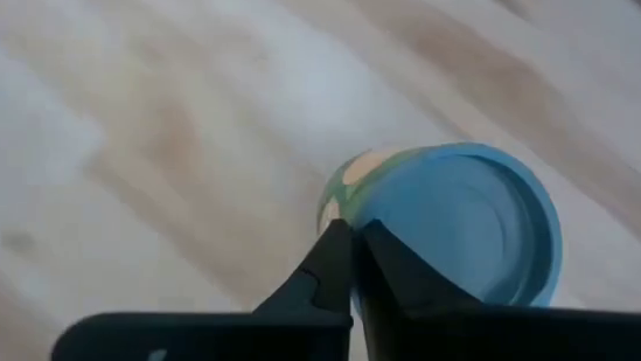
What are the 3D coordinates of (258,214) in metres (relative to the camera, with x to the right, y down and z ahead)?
(-0.033, 0.018, 0.198)

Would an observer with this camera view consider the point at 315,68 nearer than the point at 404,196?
No

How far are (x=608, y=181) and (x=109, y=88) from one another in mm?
264

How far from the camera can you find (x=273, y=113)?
198 millimetres

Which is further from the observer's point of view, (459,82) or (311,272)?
(459,82)

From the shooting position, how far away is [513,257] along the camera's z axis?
0.12m

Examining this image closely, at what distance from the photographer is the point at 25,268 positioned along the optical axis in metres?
0.20

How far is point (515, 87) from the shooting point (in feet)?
0.63

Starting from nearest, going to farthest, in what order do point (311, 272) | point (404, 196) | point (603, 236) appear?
point (311, 272) < point (404, 196) < point (603, 236)

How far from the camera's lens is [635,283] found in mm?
190

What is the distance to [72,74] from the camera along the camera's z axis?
20.3 cm

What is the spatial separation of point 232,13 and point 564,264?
0.21m

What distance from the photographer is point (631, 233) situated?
19.0cm

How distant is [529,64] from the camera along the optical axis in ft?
0.63

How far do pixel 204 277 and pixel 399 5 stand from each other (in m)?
0.17

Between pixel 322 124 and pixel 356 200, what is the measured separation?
0.09 meters

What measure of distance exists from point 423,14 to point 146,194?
0.570 ft

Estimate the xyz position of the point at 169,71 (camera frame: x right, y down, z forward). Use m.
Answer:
(-0.081, -0.059, 0.201)

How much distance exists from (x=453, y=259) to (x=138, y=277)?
6.44 inches

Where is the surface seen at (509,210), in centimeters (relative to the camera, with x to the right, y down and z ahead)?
(6.1, 1.0, 12.4)

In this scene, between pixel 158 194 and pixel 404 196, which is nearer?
pixel 404 196

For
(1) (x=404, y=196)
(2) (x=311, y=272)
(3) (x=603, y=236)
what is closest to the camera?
(2) (x=311, y=272)

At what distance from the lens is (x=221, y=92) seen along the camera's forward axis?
199 mm
